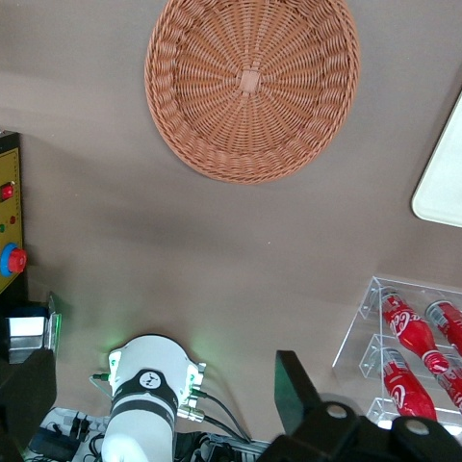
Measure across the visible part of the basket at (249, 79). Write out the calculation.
Real size ≈ 28.8 cm
Edges: (146, 91), (354, 91)
Size in the image = 354 − 146 = 208 px
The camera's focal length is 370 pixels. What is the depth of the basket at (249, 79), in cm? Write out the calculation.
Depth = focal length × real size / size in the image = 370 × 28.8 / 208 = 51.2 cm
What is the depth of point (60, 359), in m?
0.802
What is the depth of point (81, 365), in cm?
80.6
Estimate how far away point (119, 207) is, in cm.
65.7
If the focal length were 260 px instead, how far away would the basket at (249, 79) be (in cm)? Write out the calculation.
Depth = focal length × real size / size in the image = 260 × 28.8 / 208 = 36.0 cm
